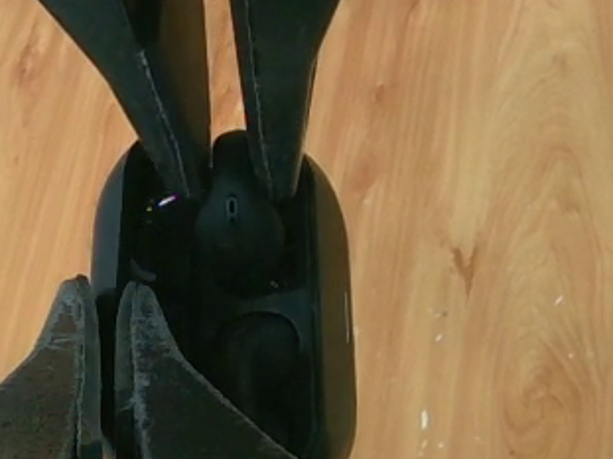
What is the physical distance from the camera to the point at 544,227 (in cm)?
42.0

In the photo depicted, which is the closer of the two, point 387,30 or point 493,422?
point 493,422

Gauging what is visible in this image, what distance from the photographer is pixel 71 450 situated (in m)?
0.08

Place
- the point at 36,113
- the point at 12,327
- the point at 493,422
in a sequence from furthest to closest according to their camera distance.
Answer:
1. the point at 36,113
2. the point at 12,327
3. the point at 493,422

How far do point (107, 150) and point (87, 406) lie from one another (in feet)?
1.60

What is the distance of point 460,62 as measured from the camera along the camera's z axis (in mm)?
469

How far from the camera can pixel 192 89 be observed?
0.14 meters

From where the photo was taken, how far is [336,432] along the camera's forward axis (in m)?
0.14

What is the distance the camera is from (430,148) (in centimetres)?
45.8

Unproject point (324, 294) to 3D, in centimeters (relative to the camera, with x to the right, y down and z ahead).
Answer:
(0.2, 1.1, 14.6)

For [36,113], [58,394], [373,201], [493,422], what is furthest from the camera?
[36,113]

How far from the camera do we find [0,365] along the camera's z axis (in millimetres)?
532

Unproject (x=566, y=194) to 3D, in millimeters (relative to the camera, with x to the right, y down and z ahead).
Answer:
(114, -17, 421)

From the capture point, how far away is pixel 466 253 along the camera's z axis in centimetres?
43.1

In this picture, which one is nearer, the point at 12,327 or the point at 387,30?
the point at 387,30

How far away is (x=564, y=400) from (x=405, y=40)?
0.684 ft

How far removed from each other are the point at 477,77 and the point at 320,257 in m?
0.34

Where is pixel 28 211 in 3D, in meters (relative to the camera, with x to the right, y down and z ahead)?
(-0.193, -0.012, 0.571)

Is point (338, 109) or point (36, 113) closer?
point (338, 109)

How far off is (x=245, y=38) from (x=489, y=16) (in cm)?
38.2

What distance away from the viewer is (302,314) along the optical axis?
0.14 m

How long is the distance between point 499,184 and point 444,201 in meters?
0.03
